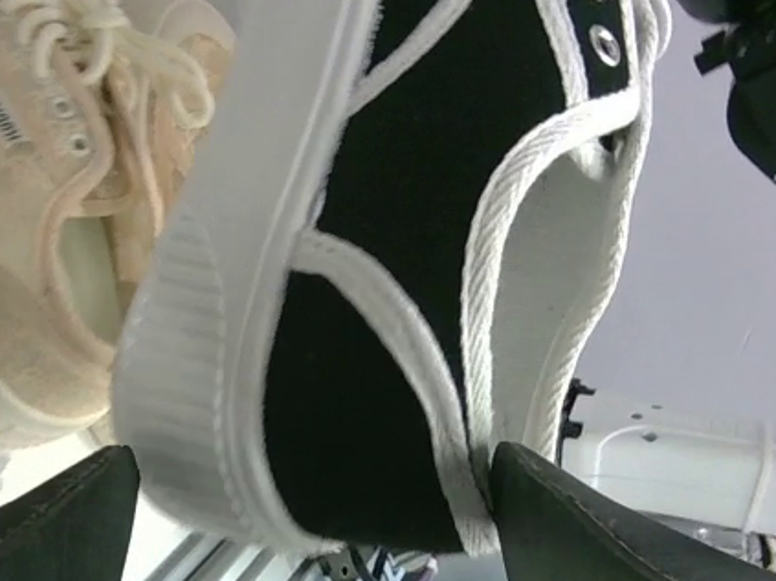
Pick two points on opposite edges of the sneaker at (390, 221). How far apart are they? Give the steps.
True size ≈ 9.1 cm
Edges: (204, 154), (606, 299)
Size in pixels = √((606 - 204)² + (299 - 154)²) = 427 px
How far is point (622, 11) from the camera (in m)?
0.144
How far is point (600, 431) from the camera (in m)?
0.417
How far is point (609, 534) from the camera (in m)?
0.094
